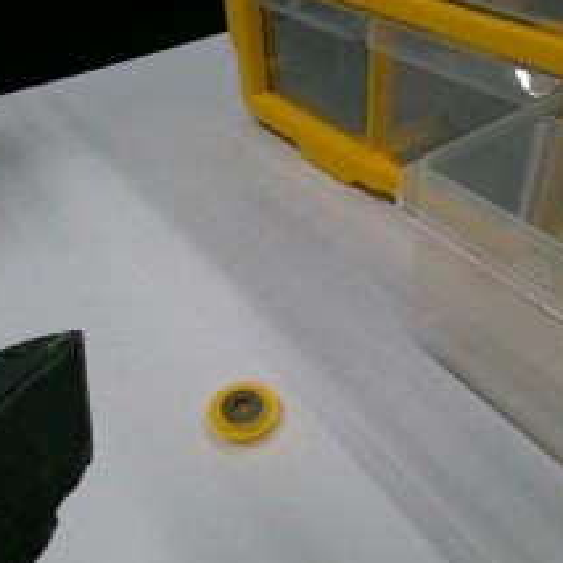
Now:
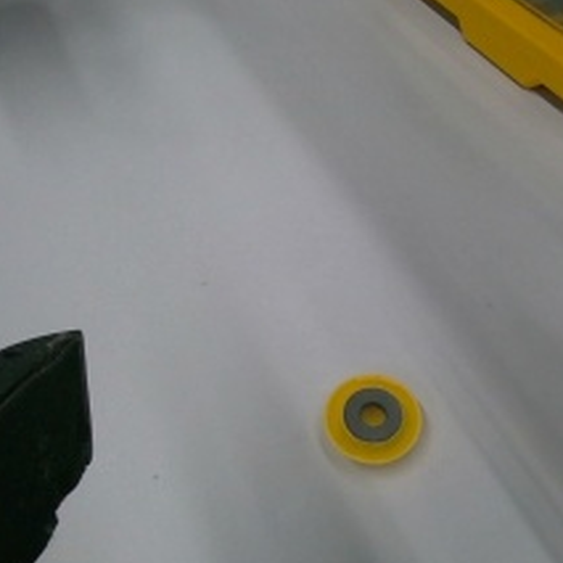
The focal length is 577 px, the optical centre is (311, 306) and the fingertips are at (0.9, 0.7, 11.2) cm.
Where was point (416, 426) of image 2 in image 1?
[273, 410]
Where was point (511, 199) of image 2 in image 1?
[339, 258]
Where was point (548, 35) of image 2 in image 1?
[354, 147]
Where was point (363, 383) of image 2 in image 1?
[235, 387]
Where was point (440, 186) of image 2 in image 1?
[287, 255]
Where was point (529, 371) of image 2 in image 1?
[355, 366]
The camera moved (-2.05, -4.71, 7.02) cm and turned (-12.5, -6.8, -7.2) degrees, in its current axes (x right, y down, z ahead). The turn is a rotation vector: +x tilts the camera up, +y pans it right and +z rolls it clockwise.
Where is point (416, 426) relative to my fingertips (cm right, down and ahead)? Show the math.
In image 1: (273, 410)
Lens distortion: small
With the camera's turn undone = (273, 410) rotated by (12.5, 6.8, 7.2) degrees = (337, 282)
Parallax in y = 282 - 426 = -144 px
Pixels from centre = 282 - 306 = -24 px
Depth = (focal length * move down - pixels from centre * move ahead) / parallax = (577 * (-4.71) - (-24) * 7.02) / (-144) = (-2717.67 - (-168.48)) / (-144) = -2549.19 / (-144) = 17.7 cm
Right of the camera = (x - centre x) * depth / focal length = (416 - 311) * 17.7 / 577 = 3.2 cm
Down from the camera = (y - centre y) * depth / focal length = (426 - 306) * 17.7 / 577 = 3.7 cm
From the fingertips = (right, down, depth) - fingertips = (3.2, 3.7, 17.7) - (0.9, 0.7, 11.2) = (2.3, 3.0, 6.5) cm
Between the fingers? no
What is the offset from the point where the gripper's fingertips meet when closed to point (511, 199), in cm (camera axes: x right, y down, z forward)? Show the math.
In image 1: (339, 258)
Lens distortion: small
With the camera's turn undone = (339, 258) rotated by (12.5, 6.8, 7.2) degrees = (426, 134)
Parallax in x = 426 - 511 = -85 px
Pixels from centre = 426 - 311 = 115 px
Depth = (focal length * move right - pixels from centre * move ahead) / parallax = (577 * (-2.05) - 115 * 7.02) / (-85) = (-1182.85 - 807.3) / (-85) = -1990.15 / (-85) = 23.4 cm
Right of the camera = (x - centre x) * depth / focal length = (511 - 311) * 23.4 / 577 = 8.1 cm
Down from the camera = (y - centre y) * depth / focal length = (199 - 306) * 23.4 / 577 = -4.3 cm
From the fingertips = (right, down, depth) - fingertips = (8.1, -4.3, 23.4) - (0.9, 0.7, 11.2) = (7.2, -5.0, 12.2) cm
Between the fingers? no
